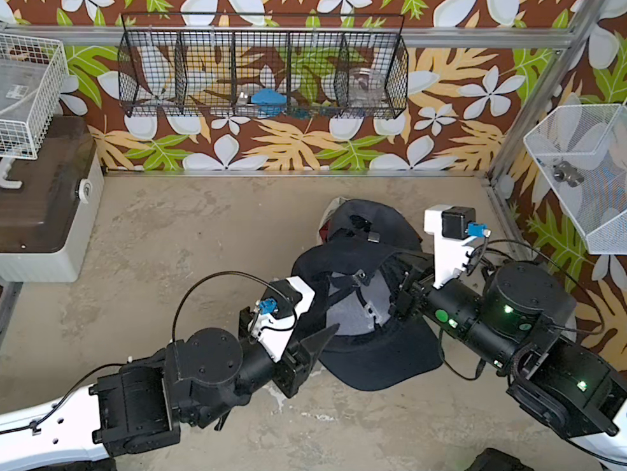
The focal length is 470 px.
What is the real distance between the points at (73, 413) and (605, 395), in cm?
51.7
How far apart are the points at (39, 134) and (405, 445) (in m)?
0.86
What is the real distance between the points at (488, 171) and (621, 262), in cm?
46.3
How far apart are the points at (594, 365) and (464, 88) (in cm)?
76.9
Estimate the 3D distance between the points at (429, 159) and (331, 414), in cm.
72.7
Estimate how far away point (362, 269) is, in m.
0.61
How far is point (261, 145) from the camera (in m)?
1.21
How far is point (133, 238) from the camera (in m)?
1.10
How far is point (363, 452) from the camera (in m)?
0.81
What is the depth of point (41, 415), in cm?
45.4
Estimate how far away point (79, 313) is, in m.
0.98
